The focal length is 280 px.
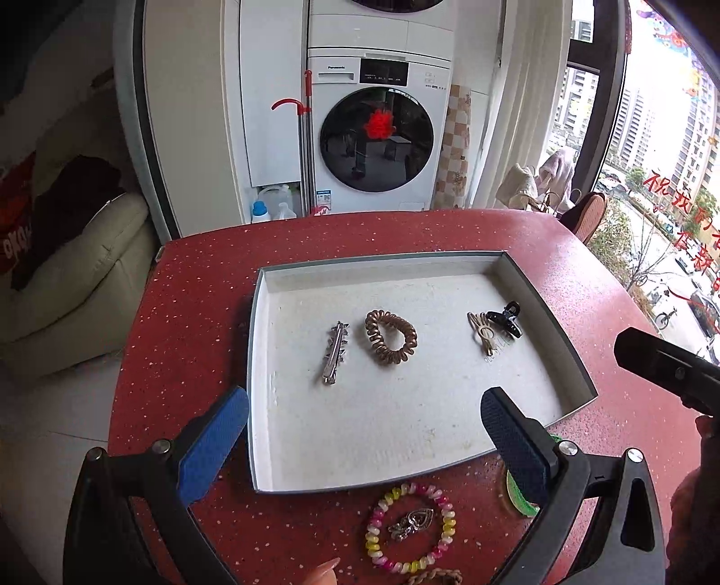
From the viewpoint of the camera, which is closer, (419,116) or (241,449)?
(241,449)

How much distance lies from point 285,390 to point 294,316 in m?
0.08

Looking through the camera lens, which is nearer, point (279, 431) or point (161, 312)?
point (279, 431)

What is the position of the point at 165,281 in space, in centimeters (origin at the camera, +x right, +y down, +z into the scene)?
(-26.4, -3.6, 30.3)

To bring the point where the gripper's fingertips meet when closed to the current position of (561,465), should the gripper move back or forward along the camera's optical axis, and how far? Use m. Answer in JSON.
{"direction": "back", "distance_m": 0.075}

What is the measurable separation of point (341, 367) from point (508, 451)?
0.17 metres

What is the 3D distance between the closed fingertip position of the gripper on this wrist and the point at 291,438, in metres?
0.10

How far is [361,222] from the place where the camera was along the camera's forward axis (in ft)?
1.32

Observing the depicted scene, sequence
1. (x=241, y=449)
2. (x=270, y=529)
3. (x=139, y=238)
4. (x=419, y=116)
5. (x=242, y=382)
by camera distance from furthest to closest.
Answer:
1. (x=419, y=116)
2. (x=139, y=238)
3. (x=242, y=382)
4. (x=241, y=449)
5. (x=270, y=529)

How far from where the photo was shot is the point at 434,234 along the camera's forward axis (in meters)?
0.39

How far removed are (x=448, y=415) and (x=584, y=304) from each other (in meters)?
0.29

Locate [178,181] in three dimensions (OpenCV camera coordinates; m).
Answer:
(-0.605, -0.414, 0.694)

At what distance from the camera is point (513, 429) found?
0.08m

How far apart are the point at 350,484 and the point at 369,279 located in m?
0.21

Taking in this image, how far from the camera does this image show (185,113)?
54.0 centimetres

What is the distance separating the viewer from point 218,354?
0.780 ft

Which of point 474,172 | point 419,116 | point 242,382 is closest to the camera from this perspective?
point 242,382

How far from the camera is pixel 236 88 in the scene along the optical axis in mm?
715

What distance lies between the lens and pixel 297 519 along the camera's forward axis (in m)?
0.15

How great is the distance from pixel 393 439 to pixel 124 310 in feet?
2.84

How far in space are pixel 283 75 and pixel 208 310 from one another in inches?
39.80

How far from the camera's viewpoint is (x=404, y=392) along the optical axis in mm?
219

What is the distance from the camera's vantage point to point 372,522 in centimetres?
14.4

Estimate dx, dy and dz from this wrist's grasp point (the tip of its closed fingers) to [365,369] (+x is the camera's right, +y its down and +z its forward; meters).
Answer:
(0.002, 0.017, 0.102)

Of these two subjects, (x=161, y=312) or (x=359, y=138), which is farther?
(x=359, y=138)

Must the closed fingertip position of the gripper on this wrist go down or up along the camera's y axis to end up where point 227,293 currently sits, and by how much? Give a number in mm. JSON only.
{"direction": "up", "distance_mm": 52}

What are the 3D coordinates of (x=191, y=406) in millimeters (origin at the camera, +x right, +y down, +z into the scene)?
(-150, 87, 199)
